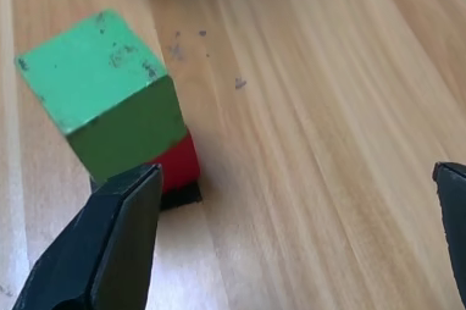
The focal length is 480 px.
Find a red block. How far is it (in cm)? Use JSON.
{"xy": [178, 162], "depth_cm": 20.2}
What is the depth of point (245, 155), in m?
0.229
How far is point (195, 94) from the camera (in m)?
0.248
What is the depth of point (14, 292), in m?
0.196
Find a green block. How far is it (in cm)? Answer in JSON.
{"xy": [103, 89], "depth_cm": 15.5}
